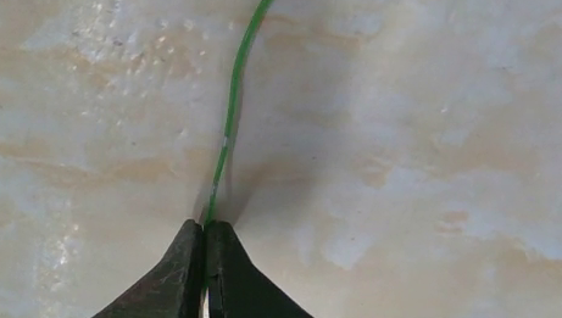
the spot at pixel (389, 245) vs the spot at pixel (499, 57) farther	The spot at pixel (389, 245).
the spot at pixel (528, 199) z-depth	5.9 inches.
direct distance the spot at pixel (528, 199)–the spot at pixel (434, 258)	1.2 inches.
